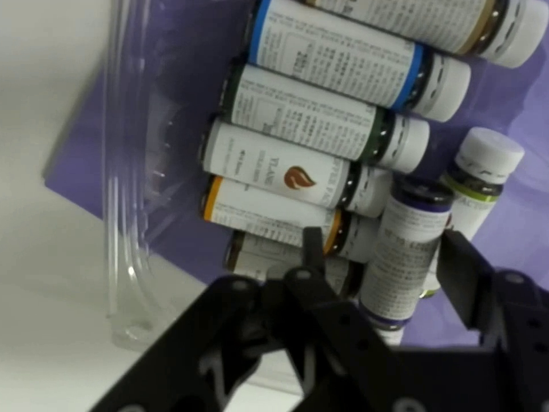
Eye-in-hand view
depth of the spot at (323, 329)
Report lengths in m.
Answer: Maybe 0.092 m.
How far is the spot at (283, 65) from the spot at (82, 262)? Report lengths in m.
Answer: Looks like 0.162 m.
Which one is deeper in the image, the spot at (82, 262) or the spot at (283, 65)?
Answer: The more distant is the spot at (82, 262).
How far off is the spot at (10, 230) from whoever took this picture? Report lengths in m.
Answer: 0.229 m from the camera.
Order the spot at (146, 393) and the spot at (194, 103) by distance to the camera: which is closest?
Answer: The spot at (146, 393) is nearer.
